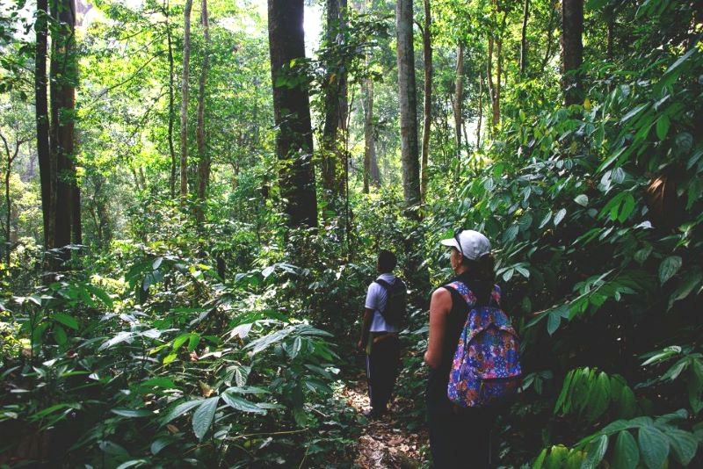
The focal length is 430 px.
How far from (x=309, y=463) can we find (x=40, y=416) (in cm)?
181

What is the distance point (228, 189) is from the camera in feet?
101

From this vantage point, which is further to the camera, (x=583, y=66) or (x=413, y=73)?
(x=413, y=73)

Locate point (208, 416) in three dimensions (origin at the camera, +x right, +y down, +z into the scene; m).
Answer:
(-0.50, 0.64, 1.52)

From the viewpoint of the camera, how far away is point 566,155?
320cm

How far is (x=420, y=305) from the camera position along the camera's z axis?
6.80 m

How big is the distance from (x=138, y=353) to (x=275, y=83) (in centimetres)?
448

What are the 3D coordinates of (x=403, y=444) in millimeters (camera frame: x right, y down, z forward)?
(517, 2083, 4273)

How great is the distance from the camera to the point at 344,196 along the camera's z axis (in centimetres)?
745

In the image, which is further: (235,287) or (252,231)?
(252,231)

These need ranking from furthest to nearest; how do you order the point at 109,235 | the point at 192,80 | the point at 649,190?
the point at 109,235
the point at 192,80
the point at 649,190

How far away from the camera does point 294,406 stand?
2.01m

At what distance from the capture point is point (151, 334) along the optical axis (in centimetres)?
202

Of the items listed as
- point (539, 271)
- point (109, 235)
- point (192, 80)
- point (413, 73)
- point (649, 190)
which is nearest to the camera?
point (649, 190)

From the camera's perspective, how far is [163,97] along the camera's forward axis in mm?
19859

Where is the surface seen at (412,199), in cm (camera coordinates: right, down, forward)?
(116, -66, 818)

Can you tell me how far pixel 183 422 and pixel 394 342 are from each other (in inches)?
119

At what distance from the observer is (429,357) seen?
104 inches

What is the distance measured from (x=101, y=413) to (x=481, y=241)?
2130 mm

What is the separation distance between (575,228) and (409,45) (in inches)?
270

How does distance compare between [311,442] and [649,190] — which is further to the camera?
[311,442]

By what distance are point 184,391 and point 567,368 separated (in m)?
2.23

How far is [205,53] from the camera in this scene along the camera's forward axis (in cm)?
1702
